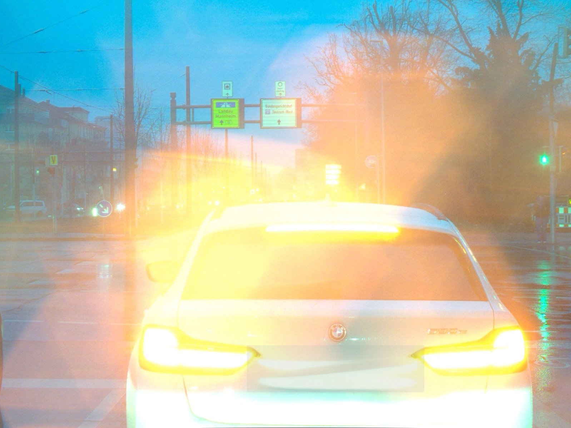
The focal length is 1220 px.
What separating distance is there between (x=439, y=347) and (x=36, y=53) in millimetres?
45165

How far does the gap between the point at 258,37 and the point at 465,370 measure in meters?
64.9

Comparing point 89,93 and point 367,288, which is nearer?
point 367,288

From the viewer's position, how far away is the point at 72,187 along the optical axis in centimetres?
4467

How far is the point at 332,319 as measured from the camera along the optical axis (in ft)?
16.0

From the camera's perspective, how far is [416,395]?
486cm

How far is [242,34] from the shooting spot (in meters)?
68.8

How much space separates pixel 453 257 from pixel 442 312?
23cm

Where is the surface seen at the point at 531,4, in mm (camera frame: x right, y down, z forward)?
(3343, -2837, 16594)

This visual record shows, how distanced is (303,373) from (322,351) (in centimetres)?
13

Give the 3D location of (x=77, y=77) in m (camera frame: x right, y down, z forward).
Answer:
(-7.54, -4.92, 44.39)

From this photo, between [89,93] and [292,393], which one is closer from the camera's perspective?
[292,393]

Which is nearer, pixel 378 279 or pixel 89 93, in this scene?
pixel 378 279

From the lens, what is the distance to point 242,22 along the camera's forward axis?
68.7m

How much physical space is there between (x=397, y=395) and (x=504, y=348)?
47 cm

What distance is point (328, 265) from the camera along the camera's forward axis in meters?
4.90

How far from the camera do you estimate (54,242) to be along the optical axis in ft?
146

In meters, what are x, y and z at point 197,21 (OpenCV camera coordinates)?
(-4.96, -10.71, 68.62)

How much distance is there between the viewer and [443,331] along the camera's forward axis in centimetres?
486

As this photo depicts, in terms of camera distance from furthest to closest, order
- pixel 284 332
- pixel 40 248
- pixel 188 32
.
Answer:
1. pixel 188 32
2. pixel 40 248
3. pixel 284 332

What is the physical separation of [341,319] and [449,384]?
0.50 metres

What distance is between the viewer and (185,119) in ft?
227

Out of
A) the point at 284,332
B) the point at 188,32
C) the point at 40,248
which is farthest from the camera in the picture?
the point at 188,32
